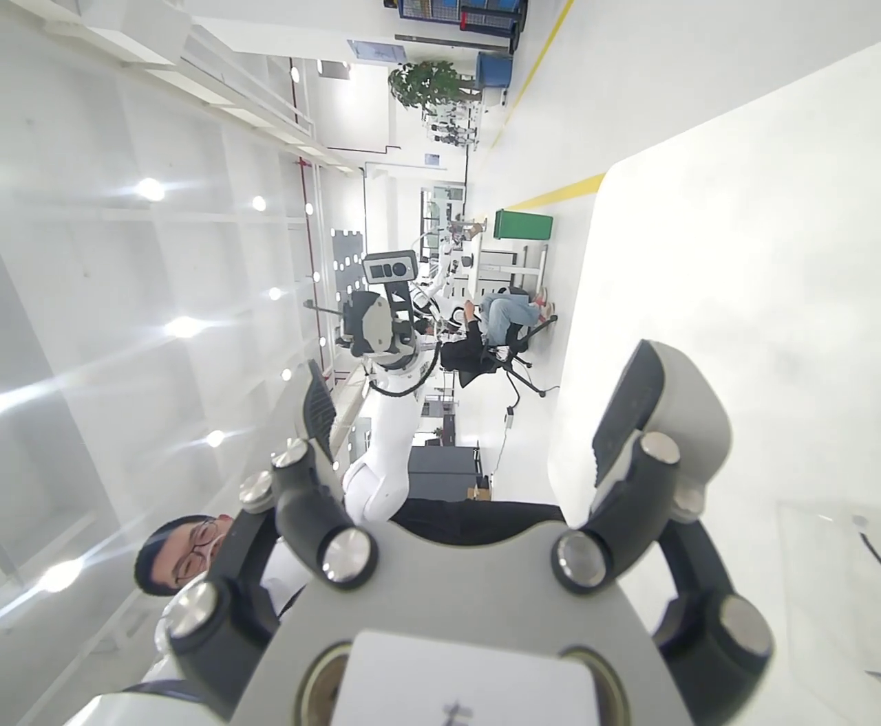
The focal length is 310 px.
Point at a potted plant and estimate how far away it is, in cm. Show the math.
Location: (423, 84)
Endpoints: (390, 91), (461, 78)
Apparent span = sqrt((461 - 390)^2 + (91 - 78)^2) = 72 px
Physical span ≈ 106.8 cm
Distance from the camera = focal length * physical span / apparent span = 310 * 106.8 / 72 = 459.8 cm
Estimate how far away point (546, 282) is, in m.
2.65
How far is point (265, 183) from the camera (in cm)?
517.7
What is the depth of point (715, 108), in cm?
108.0
